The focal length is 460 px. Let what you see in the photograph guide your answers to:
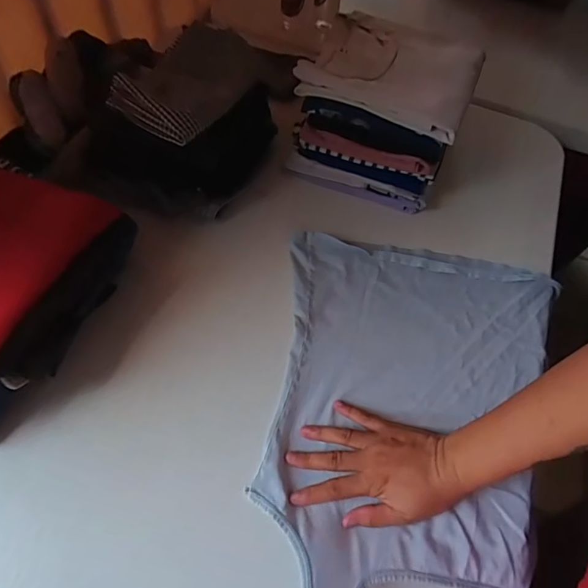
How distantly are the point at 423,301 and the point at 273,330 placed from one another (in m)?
0.21

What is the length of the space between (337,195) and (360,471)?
15.33 inches

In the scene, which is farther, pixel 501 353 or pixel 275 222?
pixel 275 222

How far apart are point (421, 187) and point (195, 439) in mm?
440

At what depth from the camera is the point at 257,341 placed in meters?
0.64

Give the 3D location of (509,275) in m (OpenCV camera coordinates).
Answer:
(0.290, -0.025, 0.599)

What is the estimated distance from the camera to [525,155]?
0.79m

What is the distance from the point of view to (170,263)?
1.983 ft

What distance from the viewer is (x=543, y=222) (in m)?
0.67

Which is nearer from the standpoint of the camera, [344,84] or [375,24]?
[344,84]

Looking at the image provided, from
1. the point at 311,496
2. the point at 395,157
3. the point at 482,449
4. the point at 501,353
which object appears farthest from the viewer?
the point at 395,157

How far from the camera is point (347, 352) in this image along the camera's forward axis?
54.0 centimetres

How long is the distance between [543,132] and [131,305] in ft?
2.41

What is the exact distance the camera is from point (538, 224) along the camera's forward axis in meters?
0.67

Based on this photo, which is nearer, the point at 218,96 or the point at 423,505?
the point at 423,505

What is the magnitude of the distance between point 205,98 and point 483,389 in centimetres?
48.0

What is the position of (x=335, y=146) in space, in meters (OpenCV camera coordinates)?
(0.058, -0.203, 0.626)

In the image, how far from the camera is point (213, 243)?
62.8cm

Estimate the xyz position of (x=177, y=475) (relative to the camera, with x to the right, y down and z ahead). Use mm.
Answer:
(-125, 197, 518)

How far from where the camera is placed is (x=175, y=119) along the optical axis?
0.52 m

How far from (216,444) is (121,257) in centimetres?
24.9

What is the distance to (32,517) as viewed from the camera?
1.467 ft

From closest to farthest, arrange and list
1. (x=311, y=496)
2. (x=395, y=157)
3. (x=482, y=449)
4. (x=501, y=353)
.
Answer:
(x=482, y=449) → (x=311, y=496) → (x=501, y=353) → (x=395, y=157)
